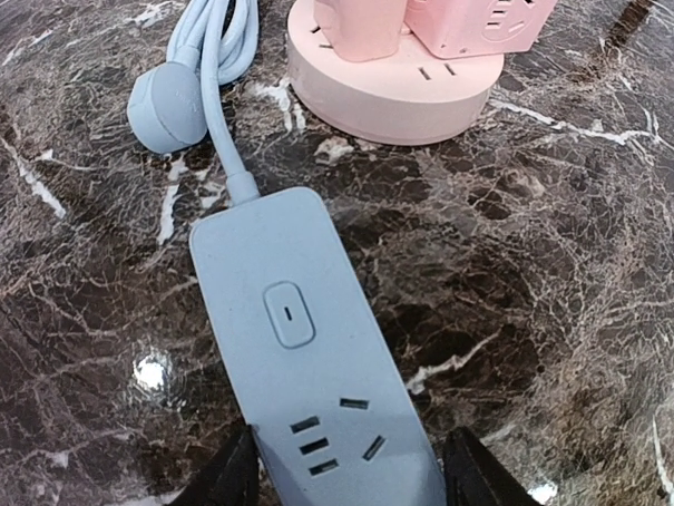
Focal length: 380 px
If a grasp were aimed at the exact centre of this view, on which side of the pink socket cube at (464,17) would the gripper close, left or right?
left

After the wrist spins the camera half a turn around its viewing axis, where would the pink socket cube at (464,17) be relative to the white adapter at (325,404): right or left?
left

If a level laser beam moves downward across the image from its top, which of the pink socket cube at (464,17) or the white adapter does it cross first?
the pink socket cube

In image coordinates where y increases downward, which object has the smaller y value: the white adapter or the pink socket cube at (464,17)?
the pink socket cube

